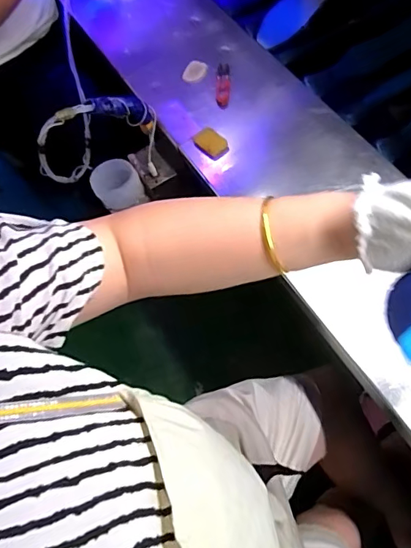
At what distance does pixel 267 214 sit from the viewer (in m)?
0.338

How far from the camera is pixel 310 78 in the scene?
794 mm

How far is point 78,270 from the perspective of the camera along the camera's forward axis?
0.321 meters

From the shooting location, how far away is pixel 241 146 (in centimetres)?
69.6

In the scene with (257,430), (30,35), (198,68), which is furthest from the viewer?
(30,35)

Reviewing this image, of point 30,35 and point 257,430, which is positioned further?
point 30,35

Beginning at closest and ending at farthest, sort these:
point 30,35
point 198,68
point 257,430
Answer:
point 257,430 → point 198,68 → point 30,35

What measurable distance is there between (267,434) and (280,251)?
1.221 ft

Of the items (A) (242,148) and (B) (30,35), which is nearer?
(A) (242,148)

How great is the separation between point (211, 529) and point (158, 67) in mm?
760

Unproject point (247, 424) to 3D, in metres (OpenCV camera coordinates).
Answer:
(0.064, 0.186, 0.631)

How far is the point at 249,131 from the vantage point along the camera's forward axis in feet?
2.315

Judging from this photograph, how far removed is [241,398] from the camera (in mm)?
666

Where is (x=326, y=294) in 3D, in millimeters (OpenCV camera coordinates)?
(340, 46, 1232)

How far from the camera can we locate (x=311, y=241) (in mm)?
329

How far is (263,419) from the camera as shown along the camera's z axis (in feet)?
2.126

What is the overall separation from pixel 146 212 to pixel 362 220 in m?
0.175

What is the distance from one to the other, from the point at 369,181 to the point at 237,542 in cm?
22.2

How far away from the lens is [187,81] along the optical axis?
78.0 centimetres

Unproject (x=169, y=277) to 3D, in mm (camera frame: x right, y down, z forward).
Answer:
(-22, -2, 372)

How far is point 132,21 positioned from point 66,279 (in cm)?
79.0

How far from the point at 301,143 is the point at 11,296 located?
520 millimetres
